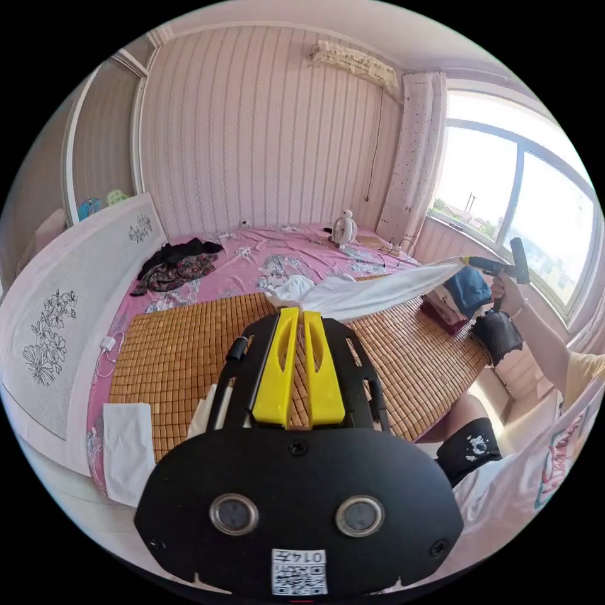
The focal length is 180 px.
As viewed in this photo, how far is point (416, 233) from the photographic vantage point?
225.8 cm

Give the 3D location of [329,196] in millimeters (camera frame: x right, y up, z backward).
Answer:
(372, 1702, -2340)

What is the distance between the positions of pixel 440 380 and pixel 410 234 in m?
2.332

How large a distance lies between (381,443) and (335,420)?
2.0 cm

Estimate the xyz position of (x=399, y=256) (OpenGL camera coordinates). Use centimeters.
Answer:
(114.7, 64.4, -191.3)

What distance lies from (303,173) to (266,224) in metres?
0.897

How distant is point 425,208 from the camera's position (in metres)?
2.005

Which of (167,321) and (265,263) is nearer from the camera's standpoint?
(167,321)

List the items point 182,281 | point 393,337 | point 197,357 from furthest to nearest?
point 182,281, point 393,337, point 197,357

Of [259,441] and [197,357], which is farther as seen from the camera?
[197,357]

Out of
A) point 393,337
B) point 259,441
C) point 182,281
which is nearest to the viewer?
point 259,441

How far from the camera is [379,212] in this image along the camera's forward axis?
2.708m

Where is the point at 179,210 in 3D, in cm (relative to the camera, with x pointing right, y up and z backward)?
(-166.3, 131.5, -177.7)

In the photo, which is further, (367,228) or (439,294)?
(367,228)

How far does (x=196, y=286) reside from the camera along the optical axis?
4.100ft

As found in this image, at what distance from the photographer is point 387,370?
2.736 ft

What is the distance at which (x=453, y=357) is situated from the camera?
893 millimetres

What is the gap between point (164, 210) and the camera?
1.682 meters

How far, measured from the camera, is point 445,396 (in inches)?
27.91

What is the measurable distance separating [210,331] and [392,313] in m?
1.197

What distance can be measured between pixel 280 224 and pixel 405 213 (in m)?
1.980

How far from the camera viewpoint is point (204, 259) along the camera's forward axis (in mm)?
1423

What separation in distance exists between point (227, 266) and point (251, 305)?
24.74 inches
